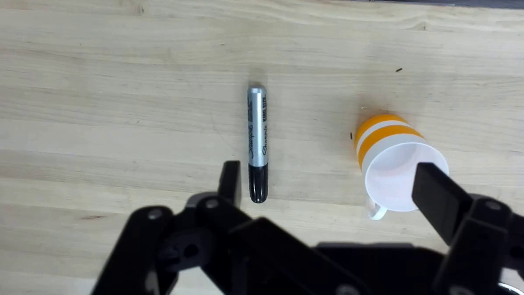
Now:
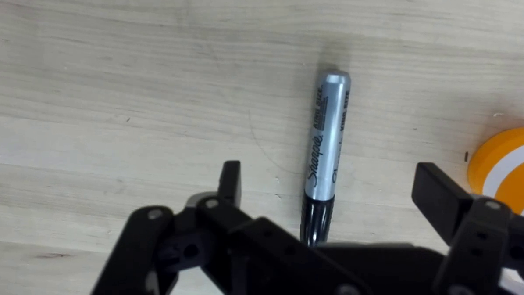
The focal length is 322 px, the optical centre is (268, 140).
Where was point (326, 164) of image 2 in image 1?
[257, 143]
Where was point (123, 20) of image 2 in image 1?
[133, 62]
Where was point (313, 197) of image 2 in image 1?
[253, 165]
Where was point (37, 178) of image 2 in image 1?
[82, 162]
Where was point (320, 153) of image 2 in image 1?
[253, 136]
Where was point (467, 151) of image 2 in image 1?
[351, 132]
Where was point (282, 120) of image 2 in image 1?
[231, 117]
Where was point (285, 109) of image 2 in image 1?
[232, 110]
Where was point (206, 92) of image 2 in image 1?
[184, 102]
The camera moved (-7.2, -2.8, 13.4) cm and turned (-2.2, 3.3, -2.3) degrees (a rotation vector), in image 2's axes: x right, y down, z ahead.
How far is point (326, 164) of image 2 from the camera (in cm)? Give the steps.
Same point in image 1: (257, 143)
Lens distortion: small
Without the rotation = (257, 143) rotated by (2.2, -3.3, 2.3) degrees = (239, 130)
Shift in x = 239 - 326 = -87 px
Pixels from centre = 239 - 268 = -29 px
Depth = (focal length * move right - pixels from centre * move ahead) / shift = (322 * (-7.2) - (-29) * 13.4) / (-87) = (-2318.4 - (-388.6)) / (-87) = -1929.8 / (-87) = 22.2 cm
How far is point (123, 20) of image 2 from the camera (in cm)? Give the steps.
Same point in image 1: (133, 62)
Lens distortion: small
Without the rotation = (133, 62) rotated by (2.2, -3.3, 2.3) degrees = (113, 41)
Shift in y = 41 - 20 = 21 px
Pixels from centre = 41 - 140 = -99 px
Depth = (focal length * move down - pixels from centre * move ahead) / shift = (322 * (-2.8) - (-99) * 13.4) / 21 = (-901.6 - (-1326.6)) / 21 = 425 / 21 = 20.2 cm
